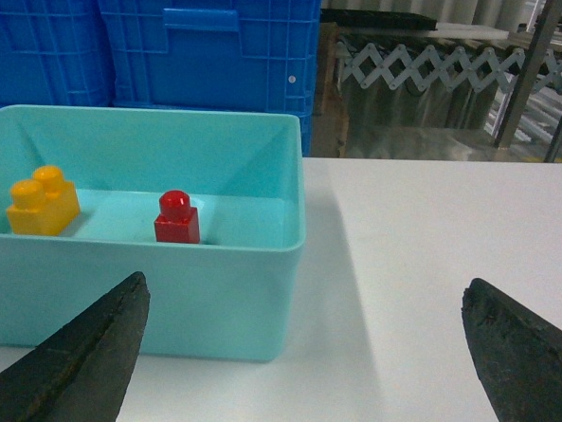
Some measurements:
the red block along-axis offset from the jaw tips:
0.195 m.
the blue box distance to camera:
0.215 m.
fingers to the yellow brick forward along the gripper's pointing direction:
0.217 m.
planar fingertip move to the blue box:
Left: 0.024 m, down: 0.082 m.
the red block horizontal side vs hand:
Left.
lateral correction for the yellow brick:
Left.
